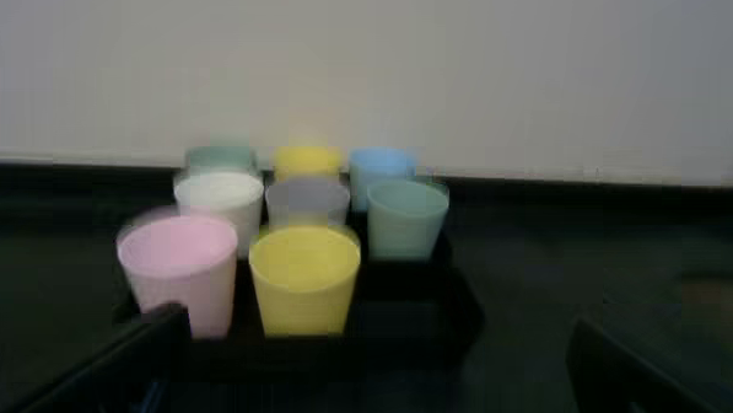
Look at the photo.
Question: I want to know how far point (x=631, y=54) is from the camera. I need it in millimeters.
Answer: 514 millimeters

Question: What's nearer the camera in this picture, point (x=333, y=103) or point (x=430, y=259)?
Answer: point (x=430, y=259)

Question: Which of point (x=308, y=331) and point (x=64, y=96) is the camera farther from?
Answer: point (x=64, y=96)

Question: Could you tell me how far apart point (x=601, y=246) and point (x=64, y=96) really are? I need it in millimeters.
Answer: 698 millimeters

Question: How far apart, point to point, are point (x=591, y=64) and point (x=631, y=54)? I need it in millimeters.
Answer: 55 millimeters

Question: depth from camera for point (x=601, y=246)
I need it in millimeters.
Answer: 522 millimeters

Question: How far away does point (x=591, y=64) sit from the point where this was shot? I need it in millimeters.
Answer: 511 millimeters

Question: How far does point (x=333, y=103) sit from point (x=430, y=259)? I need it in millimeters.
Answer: 240 millimeters

